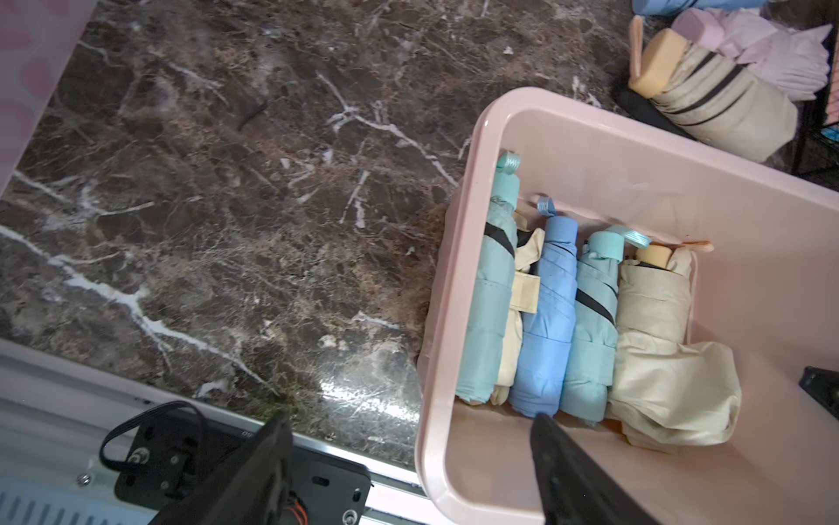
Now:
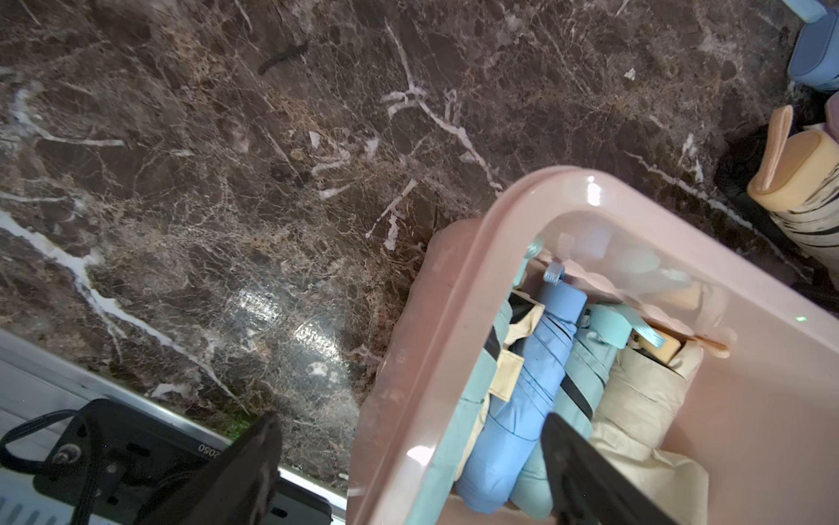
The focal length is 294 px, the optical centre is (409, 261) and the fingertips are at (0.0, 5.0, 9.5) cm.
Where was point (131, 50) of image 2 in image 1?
[152, 141]
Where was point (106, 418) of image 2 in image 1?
[166, 422]
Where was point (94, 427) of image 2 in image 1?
[157, 430]
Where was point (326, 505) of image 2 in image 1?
[363, 468]
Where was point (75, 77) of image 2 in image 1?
[118, 169]
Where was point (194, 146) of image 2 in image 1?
[202, 192]
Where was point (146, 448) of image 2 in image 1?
[199, 441]
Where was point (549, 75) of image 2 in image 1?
[446, 70]
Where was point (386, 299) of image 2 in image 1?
[369, 268]
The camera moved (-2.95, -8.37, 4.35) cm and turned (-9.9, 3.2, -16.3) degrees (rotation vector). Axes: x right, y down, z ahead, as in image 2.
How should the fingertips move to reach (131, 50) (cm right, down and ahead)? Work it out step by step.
Same point in image 1: (152, 141)
Lens distortion: small
Corrected for the turn = (152, 141) rotated by (9.9, -3.2, 16.3) degrees = (148, -17)
Shift in y = -17 - 50 = -67 px
Pixels from centre = -17 - 261 = -278 px
Depth = (focal length * move down - pixels from centre * move ahead) / shift = (294 * (-8.37) - (-278) * 4.35) / (-67) = (-2460.78 - (-1209.3)) / (-67) = -1251.48 / (-67) = 18.7 cm
Right of the camera ~ -17.8 cm
Down from the camera ~ -12.7 cm
From the fingertips = (right, down, depth) - fingertips = (-17.8, -12.7, 18.7) - (0.0, 5.0, 9.5) = (-17.8, -17.7, 9.2) cm
Would closing now pinch that exact spot? no
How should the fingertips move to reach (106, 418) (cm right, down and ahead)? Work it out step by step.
Same point in image 1: (166, 422)
Lens distortion: small
Corrected for the turn = (166, 422) rotated by (9.9, -3.2, 16.3) degrees = (123, 294)
Shift in y = 294 - 418 = -124 px
Pixels from centre = 294 - 261 = 33 px
Depth = (focal length * move down - pixels from centre * move ahead) / shift = (294 * (-8.37) - 33 * 4.35) / (-124) = (-2460.78 - 143.55) / (-124) = -2604.33 / (-124) = 21.0 cm
Right of the camera ~ -21.8 cm
Down from the camera ~ 10.5 cm
From the fingertips = (right, down, depth) - fingertips = (-21.8, 10.5, 21.0) - (0.0, 5.0, 9.5) = (-21.8, 5.5, 11.5) cm
Would closing now pinch that exact spot? no
